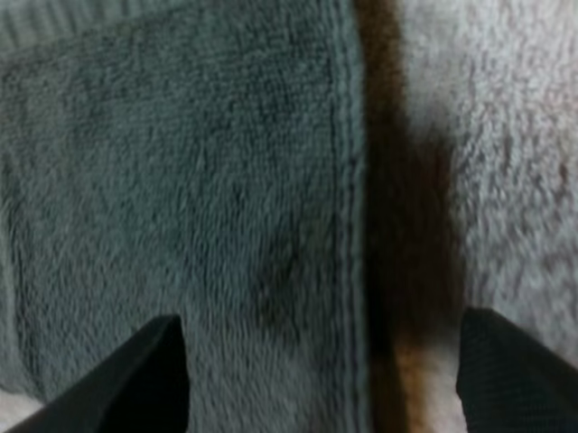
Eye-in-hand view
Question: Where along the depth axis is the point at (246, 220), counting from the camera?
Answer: 13.3 cm

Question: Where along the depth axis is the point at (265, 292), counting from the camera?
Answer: 12.8 cm

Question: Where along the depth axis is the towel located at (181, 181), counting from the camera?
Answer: 14.1 cm

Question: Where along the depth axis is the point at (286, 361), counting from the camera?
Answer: 13.1 cm

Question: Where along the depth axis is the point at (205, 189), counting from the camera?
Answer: 13.8 cm

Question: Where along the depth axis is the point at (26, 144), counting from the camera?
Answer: 17.1 cm

